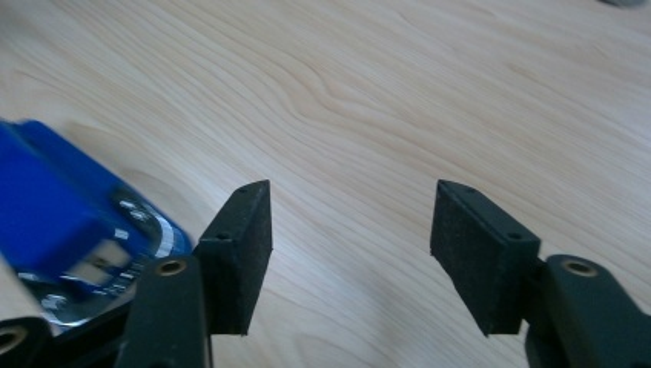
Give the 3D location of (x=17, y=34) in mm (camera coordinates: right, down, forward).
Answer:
(-228, -111, 247)

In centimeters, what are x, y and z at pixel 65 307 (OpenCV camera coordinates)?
(-9.7, 4.7, 12.4)

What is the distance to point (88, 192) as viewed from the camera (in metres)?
0.155

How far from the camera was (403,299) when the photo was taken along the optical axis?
14.3 cm

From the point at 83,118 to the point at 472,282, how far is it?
0.227m

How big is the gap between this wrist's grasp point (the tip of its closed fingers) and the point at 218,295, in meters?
0.054

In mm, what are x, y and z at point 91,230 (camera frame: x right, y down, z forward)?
(-93, 19, 131)

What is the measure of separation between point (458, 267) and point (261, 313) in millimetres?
86

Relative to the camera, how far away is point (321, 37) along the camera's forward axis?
249 millimetres

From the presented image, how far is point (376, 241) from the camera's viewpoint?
0.517ft

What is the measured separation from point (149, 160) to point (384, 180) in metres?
0.129

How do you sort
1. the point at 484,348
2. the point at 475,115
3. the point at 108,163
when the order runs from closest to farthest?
1. the point at 484,348
2. the point at 108,163
3. the point at 475,115

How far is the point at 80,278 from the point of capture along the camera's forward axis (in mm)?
128

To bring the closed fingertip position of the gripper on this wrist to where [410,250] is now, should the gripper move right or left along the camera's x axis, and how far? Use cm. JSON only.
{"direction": "right", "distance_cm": 3.1}

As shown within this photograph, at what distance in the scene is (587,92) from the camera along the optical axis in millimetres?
218

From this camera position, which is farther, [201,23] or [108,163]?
[201,23]

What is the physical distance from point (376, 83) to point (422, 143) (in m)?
0.056

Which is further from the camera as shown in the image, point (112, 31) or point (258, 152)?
point (112, 31)

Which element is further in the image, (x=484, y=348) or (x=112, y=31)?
(x=112, y=31)

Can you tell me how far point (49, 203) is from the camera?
0.135m

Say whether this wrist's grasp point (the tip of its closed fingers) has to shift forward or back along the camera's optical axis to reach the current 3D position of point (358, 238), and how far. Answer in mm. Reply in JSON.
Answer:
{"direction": "forward", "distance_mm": 46}

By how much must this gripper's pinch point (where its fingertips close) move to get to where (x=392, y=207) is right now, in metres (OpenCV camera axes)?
(0.025, 0.006, 0.056)

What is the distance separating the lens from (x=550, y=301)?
0.202 ft

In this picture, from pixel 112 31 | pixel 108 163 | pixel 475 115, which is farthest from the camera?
pixel 112 31

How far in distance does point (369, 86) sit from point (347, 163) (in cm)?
6.6

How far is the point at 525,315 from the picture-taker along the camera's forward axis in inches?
2.78

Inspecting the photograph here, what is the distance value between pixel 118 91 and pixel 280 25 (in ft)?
0.409
